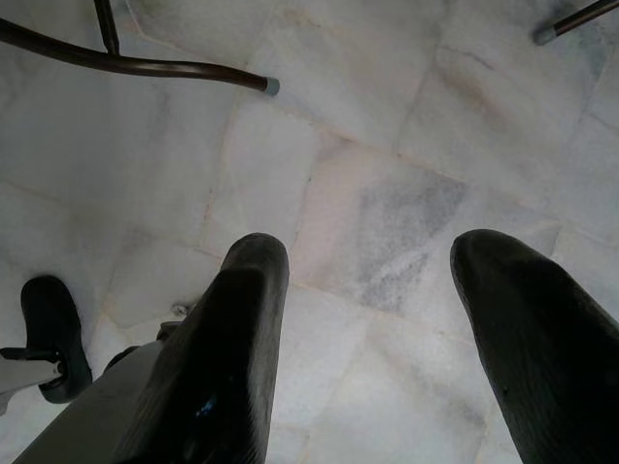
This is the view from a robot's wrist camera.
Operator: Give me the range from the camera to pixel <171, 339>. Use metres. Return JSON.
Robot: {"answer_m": 0.064}
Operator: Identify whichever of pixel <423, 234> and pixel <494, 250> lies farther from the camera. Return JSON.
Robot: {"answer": "pixel <423, 234>"}
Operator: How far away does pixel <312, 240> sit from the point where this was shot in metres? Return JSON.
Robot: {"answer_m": 0.663}
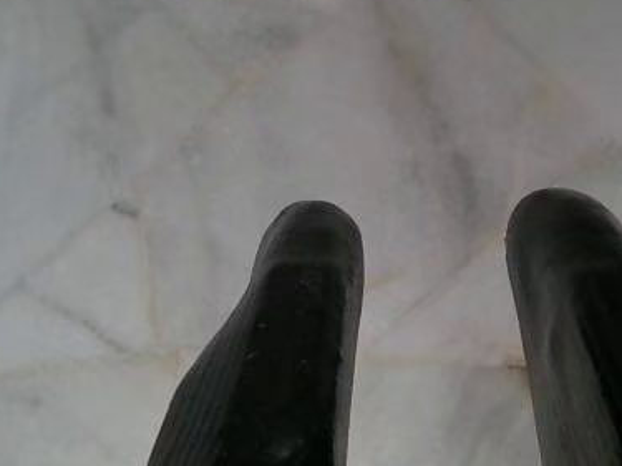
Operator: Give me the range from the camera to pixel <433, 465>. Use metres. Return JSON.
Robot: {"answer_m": 0.660}
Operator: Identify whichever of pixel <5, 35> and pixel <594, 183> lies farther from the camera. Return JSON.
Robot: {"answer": "pixel <5, 35>"}
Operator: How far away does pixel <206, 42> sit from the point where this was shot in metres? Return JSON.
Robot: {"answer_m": 0.793}
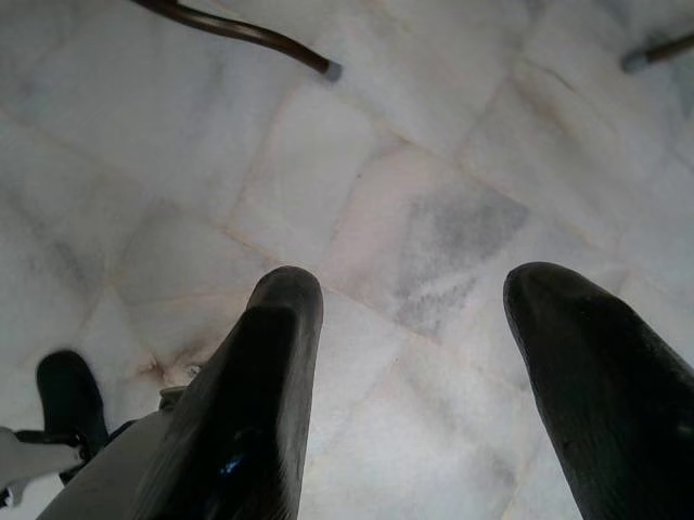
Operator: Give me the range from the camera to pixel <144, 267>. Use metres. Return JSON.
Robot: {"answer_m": 0.637}
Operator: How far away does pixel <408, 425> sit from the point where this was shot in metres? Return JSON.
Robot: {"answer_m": 0.657}
